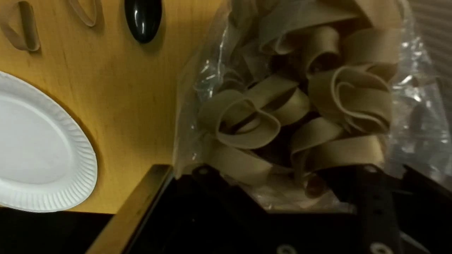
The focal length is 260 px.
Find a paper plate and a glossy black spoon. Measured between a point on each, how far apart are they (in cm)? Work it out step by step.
Paper plate: at (47, 155), depth ≈ 34.7 cm
Glossy black spoon: at (143, 10), depth ≈ 23.4 cm
Offset in the image plane ≈ 21.8 cm
Depth offset = 34.7 - 23.4 = 11.3 cm
Distance = √(offset in the image plane² + depth offset²) = √(21.8² + 11.3²) = 24.6 cm
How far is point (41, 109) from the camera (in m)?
0.308
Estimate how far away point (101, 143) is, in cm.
33.4
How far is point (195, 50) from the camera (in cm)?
26.4
